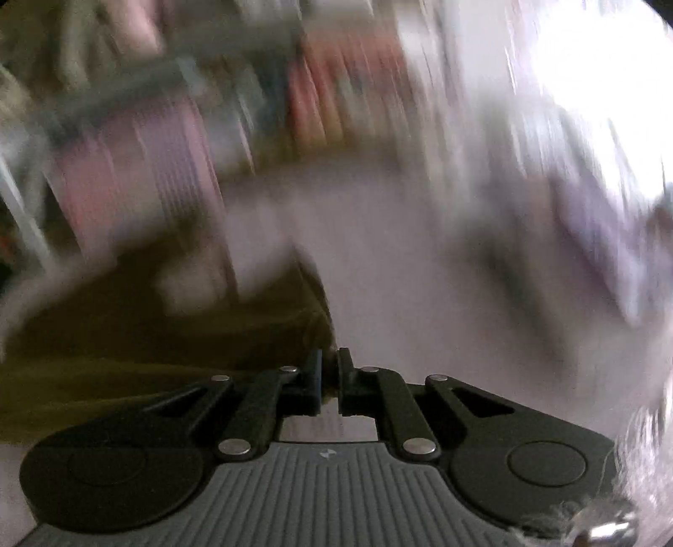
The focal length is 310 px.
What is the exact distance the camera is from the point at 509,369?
26.2 cm

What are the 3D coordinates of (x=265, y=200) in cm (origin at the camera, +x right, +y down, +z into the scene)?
(-10.8, -14.2, 54.4)

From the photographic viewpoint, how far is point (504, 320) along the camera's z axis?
304 mm

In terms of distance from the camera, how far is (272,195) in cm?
55.6

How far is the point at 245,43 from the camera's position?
45.3 centimetres

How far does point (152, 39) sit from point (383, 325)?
557 millimetres

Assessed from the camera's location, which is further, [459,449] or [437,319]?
[437,319]

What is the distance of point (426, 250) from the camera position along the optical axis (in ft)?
1.322

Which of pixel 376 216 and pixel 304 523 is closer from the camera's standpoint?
pixel 304 523

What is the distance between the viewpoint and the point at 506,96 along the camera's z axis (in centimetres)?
75.9

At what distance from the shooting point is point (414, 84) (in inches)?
22.23

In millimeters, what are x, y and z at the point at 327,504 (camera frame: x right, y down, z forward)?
(0, 36, 41)

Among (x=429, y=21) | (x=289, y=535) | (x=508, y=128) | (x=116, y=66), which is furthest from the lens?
(x=508, y=128)

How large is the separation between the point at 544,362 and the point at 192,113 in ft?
2.148

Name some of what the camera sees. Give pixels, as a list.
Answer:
- olive-brown cloth [168,337]
- pale lilac garment [596,242]

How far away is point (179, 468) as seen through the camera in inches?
1.82

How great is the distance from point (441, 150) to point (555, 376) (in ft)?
1.371

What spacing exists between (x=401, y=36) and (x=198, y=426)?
0.723m
